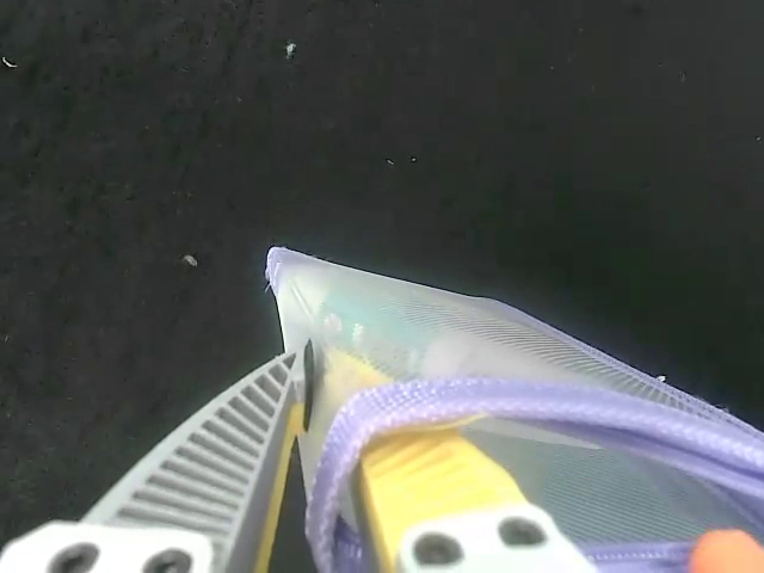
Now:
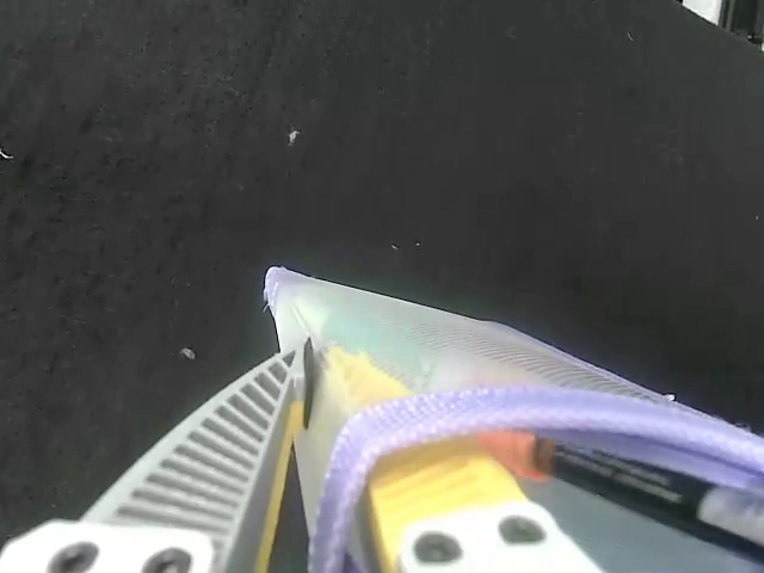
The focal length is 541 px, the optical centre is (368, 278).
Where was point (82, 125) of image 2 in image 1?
[83, 37]
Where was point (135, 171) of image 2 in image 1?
[135, 82]
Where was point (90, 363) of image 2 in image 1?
[97, 268]
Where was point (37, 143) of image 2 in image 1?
[39, 55]
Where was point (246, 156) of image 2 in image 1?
[243, 70]
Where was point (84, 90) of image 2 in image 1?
[83, 2]
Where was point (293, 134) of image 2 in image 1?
[290, 46]
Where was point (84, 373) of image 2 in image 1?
[92, 277]
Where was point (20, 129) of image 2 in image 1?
[23, 41]
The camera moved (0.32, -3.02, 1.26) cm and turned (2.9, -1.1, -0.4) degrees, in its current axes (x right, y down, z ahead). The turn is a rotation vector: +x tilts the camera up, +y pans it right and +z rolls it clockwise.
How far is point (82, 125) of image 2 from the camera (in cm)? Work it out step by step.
In image 1: (83, 37)
Lens distortion: small
Without the rotation = (83, 37) rotated by (-2.9, 1.1, 0.4) degrees = (103, 69)
Parallax in y = 69 − 125 = -56 px
Pixels from centre = 69 − 278 = -209 px
Depth = (focal length × move down − pixels from centre × move ahead) ÷ parallax = (541 × (-3.02) − (-209) × 1.26) ÷ (-56) = (-1633.82 − (-263.34)) ÷ (-56) = -1370.48 ÷ (-56) = 24.5 cm
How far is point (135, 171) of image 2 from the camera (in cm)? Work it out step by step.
In image 1: (135, 82)
Lens distortion: small
Without the rotation = (135, 82) rotated by (-2.9, 1.1, 0.4) degrees = (152, 112)
Parallax in y = 112 − 171 = -59 px
Pixels from centre = 112 − 278 = -166 px
Depth = (focal length × move down − pixels from centre × move ahead) ÷ parallax = (541 × (-3.02) − (-166) × 1.26) ÷ (-59) = (-1633.82 − (-209.16)) ÷ (-59) = -1424.66 ÷ (-59) = 24.1 cm
